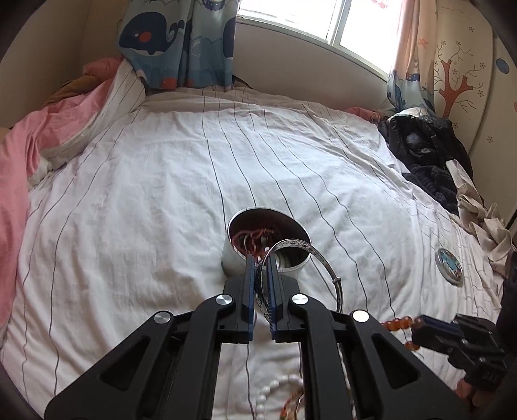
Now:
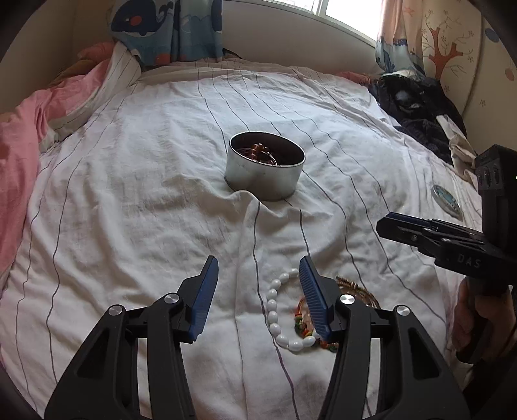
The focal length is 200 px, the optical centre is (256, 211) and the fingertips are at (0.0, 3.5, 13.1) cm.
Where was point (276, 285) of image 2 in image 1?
[266, 391]
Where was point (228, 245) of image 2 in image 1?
[222, 354]
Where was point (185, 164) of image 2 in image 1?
[177, 251]
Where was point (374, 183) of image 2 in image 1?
[380, 266]
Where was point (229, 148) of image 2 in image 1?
[228, 232]
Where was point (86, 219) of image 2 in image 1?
[77, 299]
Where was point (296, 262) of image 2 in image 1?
[288, 369]
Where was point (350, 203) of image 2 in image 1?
[351, 300]
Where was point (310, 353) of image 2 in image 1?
out of view
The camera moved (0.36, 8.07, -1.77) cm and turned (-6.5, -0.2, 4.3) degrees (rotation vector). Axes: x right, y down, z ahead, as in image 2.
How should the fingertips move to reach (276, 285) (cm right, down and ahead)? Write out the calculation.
In image 1: (266, 391)
Lens distortion: too large to triangulate
Depth ≈ 15.6 cm
Right of the camera ≈ 1.6 cm
Down from the camera ≈ 6.1 cm
Offset = (right, down, depth) - fingertips = (1.6, 6.1, 15.6) - (0.0, 3.5, 13.1) = (1.6, 2.6, 2.5) cm
Between the fingers? no
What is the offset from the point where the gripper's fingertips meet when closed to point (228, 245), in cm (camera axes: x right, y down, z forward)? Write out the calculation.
In image 1: (222, 354)
Lens distortion: too large to triangulate
Depth ≈ 17.0 cm
Right of the camera = (x - centre x) × depth / focal length = (228 - 256) × 17.0 / 200 = -2.4 cm
Down from the camera = (y - centre y) × depth / focal length = (245 - 211) × 17.0 / 200 = 2.9 cm
Offset = (right, down, depth) - fingertips = (-2.4, 2.9, 17.0) - (0.0, 3.5, 13.1) = (-2.4, -0.6, 3.9) cm
Between the fingers? no
